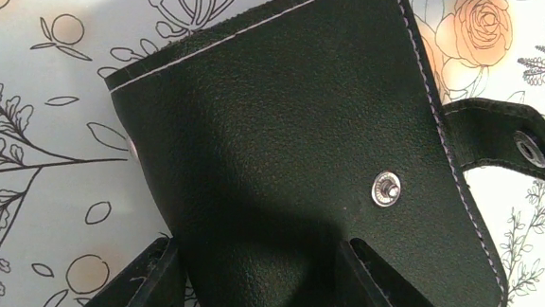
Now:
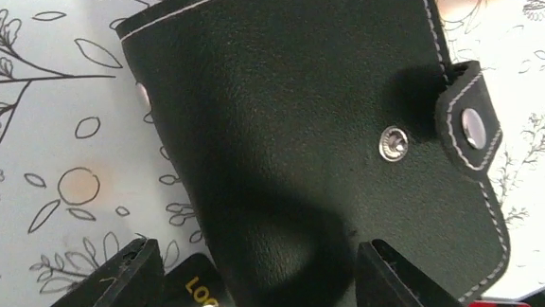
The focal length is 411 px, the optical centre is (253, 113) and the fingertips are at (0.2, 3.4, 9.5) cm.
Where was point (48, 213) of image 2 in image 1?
[55, 304]
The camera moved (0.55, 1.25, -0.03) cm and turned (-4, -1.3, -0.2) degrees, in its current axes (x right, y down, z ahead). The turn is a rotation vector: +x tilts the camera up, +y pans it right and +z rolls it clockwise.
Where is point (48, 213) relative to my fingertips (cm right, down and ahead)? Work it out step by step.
In image 1: (55, 304)
Lens distortion: small
Corrected for the turn = (55, 304) rotated by (4, 1.3, 0.2) degrees = (71, 268)
Shift in y = 268 - 213 = 55 px
Pixels from centre = 268 - 113 = 155 px
Depth = (focal length * move down - pixels from centre * move ahead) / shift = (411 * 1.25 - 155 * (-0.03)) / 55 = (513.75 - (-4.65)) / 55 = 518.4 / 55 = 9.4 cm
Right of the camera = (x - centre x) * depth / focal length = (48 - 253) * 9.4 / 411 = -4.7 cm
Down from the camera = (y - centre y) * depth / focal length = (213 - 113) * 9.4 / 411 = 2.3 cm
Offset = (right, down, depth) - fingertips = (-4.7, 2.3, 9.4) - (0.2, 3.4, 9.5) = (-4.9, -1.1, -0.1) cm
Between the fingers? maybe
